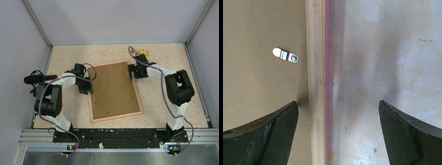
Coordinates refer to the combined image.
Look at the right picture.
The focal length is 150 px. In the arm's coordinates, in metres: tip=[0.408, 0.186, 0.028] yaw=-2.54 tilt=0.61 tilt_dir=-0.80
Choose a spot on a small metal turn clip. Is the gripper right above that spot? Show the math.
Small metal turn clip: pixel (285, 55)
Going straight down, the gripper lands at: (339, 100)
Gap right in the picture ≈ -0.054 m
Gap up in the picture ≈ 0.047 m
Picture right, in the arm's axes = (cos(yaw), sin(yaw)) = (cos(-2.54), sin(-2.54)) = (-0.824, -0.566)
Picture up, in the arm's axes = (-sin(yaw), cos(yaw)) = (0.566, -0.824)
Move = gap right * picture right + gap up * picture up = -0.054 * (-0.824, -0.566) + 0.047 * (0.566, -0.824) = (0.071, -0.008) m
Target = tip + move = (0.408, 0.186) + (0.071, -0.008) = (0.479, 0.178) m
Length of the move = sqrt(0.071^2 + (-0.008)^2) = 0.071 m
Lined up (within 0.02 m)? 0.071 >= 0.02, so no
